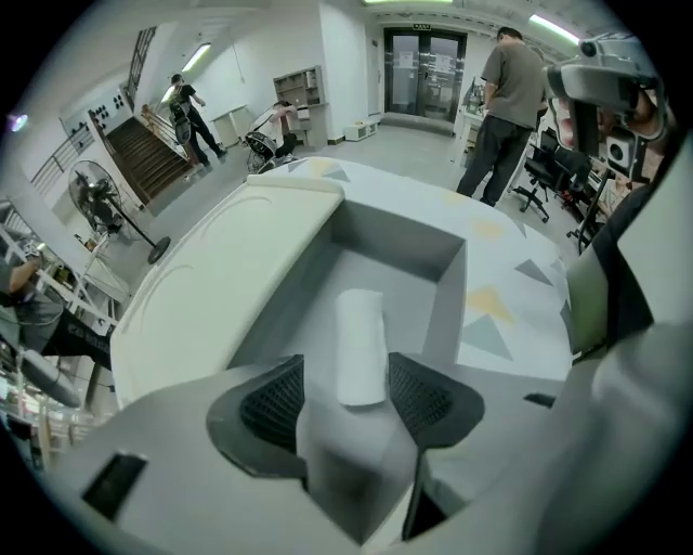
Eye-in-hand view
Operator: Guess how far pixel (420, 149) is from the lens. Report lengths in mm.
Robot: roughly 2264 mm
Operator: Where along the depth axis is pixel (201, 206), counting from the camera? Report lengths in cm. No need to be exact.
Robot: roughly 172 cm
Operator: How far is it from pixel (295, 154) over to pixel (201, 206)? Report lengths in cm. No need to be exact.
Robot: roughly 167 cm
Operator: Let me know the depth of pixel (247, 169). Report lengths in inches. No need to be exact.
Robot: roughly 84 in
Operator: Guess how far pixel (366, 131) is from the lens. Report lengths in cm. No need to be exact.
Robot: roughly 254 cm
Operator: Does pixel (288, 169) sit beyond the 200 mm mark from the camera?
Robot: yep
